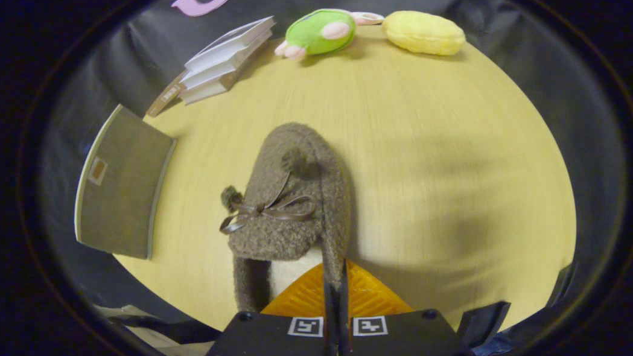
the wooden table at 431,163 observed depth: 199 mm.
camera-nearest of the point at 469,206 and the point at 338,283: The point at 338,283.
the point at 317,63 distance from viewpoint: 342 mm.
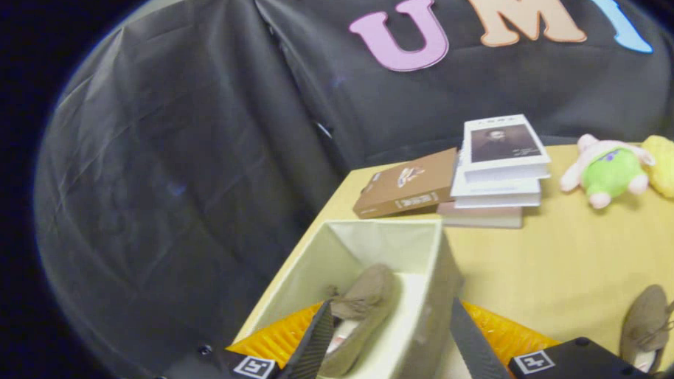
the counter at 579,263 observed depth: 218 mm.
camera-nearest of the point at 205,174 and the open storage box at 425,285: The open storage box at 425,285.
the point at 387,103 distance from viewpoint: 872 mm.
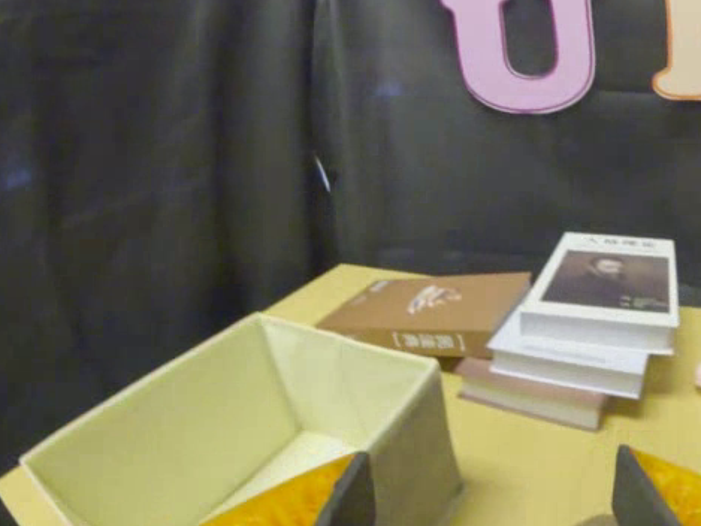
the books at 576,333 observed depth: 455 mm.
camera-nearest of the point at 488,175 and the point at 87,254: The point at 87,254.
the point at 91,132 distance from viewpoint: 740 mm.
